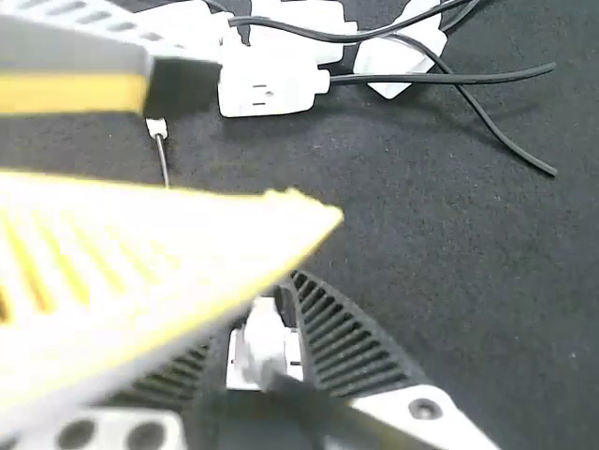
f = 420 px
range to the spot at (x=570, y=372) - 7.1 in
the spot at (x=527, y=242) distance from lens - 8.0 in
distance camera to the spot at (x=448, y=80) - 8.4 in
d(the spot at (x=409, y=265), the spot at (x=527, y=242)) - 2.4 in
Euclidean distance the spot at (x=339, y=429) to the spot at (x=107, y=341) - 2.0 in
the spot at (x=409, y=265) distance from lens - 7.6 in
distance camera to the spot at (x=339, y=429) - 3.0 in
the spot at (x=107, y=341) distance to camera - 1.6 in
